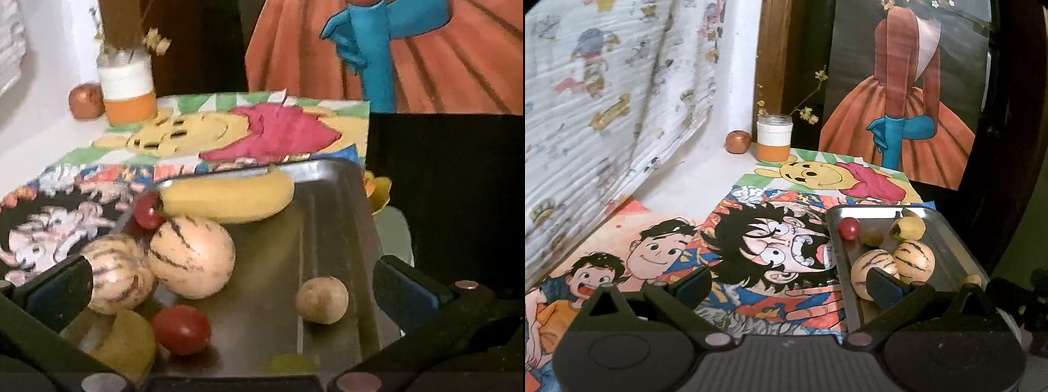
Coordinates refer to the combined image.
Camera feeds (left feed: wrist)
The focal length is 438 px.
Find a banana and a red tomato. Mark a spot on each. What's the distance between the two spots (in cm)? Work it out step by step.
Banana: at (228, 198), depth ≈ 30.1 cm
Red tomato: at (182, 330), depth ≈ 21.9 cm
Difference across the image ≈ 6.7 cm
Depth difference = 30.1 - 21.9 = 8.2 cm
Distance = sqrt(difference across the image^2 + depth difference^2) = sqrt(6.7^2 + 8.2^2) = 10.6 cm
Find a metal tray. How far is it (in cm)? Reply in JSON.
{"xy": [335, 213], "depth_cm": 33.0}
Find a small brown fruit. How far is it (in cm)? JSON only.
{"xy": [322, 299], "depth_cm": 22.1}
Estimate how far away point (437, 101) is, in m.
0.79
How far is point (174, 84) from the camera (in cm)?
79.7
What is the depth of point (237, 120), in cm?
59.1
